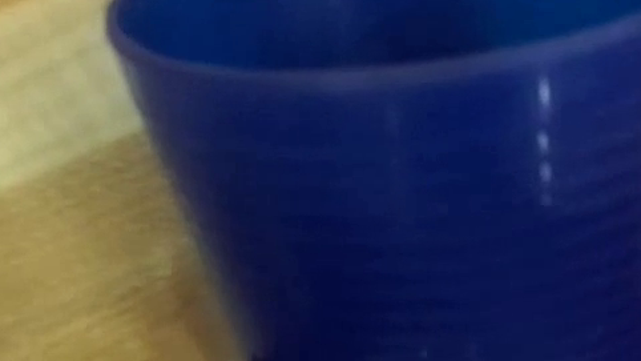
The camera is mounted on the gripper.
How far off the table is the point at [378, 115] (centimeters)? 8.1
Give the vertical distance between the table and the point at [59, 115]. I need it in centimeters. 0.0
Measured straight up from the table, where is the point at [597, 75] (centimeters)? 8.4
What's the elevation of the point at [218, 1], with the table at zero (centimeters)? 2.1
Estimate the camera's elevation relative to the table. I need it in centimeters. 17.2
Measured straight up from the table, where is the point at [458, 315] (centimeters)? 7.7
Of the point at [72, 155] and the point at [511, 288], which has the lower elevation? point at [72, 155]
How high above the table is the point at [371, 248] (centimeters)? 7.6
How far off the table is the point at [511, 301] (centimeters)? 7.8
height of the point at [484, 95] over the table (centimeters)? 8.4
